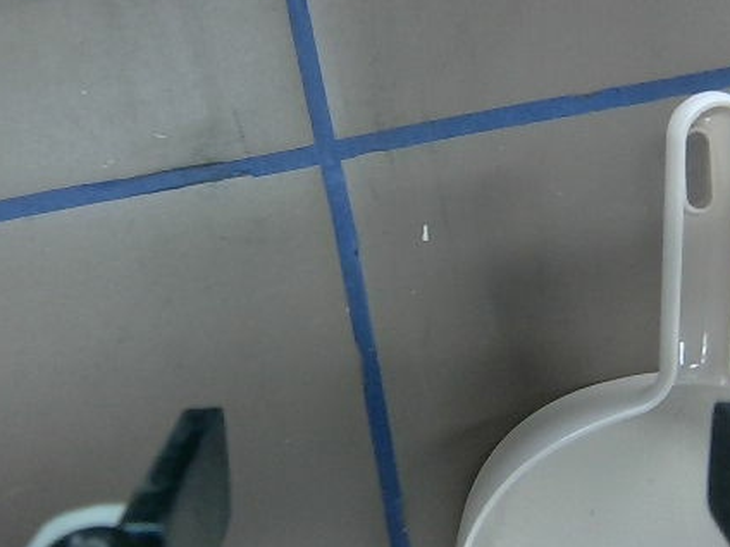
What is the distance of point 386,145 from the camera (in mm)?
385

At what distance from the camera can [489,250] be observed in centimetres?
39.3

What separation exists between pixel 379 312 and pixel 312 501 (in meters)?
0.10

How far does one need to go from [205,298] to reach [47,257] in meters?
0.08

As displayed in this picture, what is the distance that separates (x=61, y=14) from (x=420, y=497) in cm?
29.2

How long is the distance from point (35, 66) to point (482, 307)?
0.24 meters

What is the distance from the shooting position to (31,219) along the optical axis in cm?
39.1

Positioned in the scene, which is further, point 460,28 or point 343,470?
point 343,470

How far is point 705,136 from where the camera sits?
38.3cm

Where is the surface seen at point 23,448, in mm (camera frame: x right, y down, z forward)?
(-166, 85, 409)

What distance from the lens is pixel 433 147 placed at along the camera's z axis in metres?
0.39

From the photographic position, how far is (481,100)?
381mm

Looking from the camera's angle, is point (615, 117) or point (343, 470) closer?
point (615, 117)

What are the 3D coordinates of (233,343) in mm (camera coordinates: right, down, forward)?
(-64, 34, 400)

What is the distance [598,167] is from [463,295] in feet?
0.30

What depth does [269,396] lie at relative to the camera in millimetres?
404

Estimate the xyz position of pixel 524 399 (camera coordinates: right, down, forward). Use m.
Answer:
(0.080, 0.063, 0.405)

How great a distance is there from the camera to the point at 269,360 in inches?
15.81

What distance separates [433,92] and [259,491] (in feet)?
0.71

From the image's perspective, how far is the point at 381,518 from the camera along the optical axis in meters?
0.41
